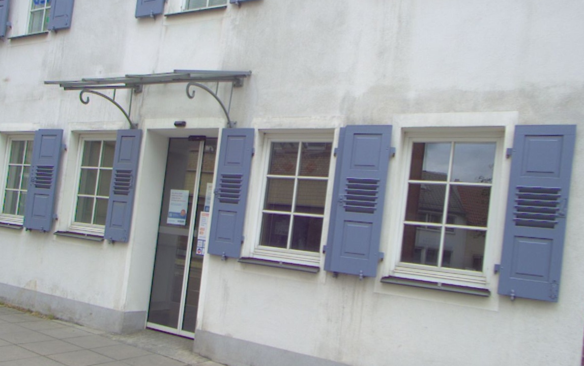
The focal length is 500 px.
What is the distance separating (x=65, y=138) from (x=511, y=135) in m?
5.50

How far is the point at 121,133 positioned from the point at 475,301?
443 centimetres

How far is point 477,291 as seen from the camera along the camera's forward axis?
4.27 meters

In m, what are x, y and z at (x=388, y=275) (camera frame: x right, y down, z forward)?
(0.88, 0.81, 4.59)

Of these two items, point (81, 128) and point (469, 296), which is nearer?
point (469, 296)

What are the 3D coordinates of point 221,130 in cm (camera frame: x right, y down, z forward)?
(-79, -56, 565)

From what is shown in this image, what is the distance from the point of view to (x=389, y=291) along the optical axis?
4514mm

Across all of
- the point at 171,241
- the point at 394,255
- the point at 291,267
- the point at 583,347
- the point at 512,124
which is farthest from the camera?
the point at 171,241

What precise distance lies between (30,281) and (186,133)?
3.07m

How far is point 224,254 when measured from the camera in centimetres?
526

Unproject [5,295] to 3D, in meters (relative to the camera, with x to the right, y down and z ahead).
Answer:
(-4.11, 1.54, 6.88)

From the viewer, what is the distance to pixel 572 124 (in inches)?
161

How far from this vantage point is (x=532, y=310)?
13.2 ft

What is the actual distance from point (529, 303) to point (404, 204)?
1.33 m

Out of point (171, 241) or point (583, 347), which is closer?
point (583, 347)

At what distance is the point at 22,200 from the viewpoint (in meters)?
7.35

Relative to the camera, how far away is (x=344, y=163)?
15.7ft

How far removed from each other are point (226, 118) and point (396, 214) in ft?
7.14

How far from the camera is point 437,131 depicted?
4.73 meters

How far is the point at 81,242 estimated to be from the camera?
637 centimetres

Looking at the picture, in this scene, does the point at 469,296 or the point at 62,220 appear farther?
the point at 62,220

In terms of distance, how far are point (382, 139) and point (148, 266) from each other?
333 centimetres

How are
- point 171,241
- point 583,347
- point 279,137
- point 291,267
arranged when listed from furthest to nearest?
point 171,241
point 279,137
point 291,267
point 583,347
